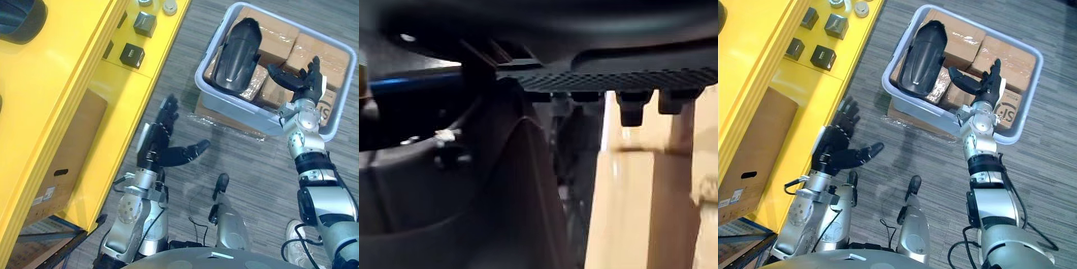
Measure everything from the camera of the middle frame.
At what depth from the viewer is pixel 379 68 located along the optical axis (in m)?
0.058

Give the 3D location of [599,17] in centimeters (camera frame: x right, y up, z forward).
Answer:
(1.0, 1.9, 5.0)

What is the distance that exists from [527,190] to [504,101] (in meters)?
0.018

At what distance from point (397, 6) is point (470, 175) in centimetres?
2.9

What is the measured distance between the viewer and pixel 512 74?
78 millimetres

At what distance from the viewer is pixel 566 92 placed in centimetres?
9.8

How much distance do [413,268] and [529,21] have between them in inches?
1.71

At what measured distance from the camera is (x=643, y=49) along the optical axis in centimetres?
5.7

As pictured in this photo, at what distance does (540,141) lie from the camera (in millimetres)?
71

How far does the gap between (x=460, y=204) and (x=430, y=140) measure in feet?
0.037

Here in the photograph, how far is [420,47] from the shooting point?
59 millimetres

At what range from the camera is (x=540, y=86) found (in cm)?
8.8

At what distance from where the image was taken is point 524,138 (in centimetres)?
6.5

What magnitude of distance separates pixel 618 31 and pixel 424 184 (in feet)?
0.128

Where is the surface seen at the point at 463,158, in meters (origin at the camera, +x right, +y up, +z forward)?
(-0.012, -0.004, 0.051)

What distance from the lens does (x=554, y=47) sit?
0.057m

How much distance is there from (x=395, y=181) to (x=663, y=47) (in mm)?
50

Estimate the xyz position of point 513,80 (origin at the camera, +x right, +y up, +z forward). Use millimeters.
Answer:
(-6, 12, 73)
